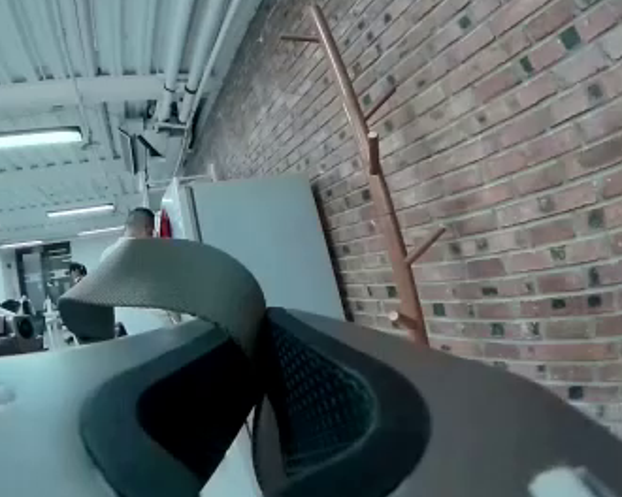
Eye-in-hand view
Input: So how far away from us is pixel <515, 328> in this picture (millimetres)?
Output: 670 mm
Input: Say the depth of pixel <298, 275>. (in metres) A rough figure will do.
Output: 1.05 m
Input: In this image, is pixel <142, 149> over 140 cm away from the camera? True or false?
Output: True
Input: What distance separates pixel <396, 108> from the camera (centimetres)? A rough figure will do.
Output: 77 cm
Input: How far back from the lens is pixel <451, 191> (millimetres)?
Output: 720 mm
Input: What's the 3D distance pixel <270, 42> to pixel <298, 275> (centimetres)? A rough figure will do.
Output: 117 cm
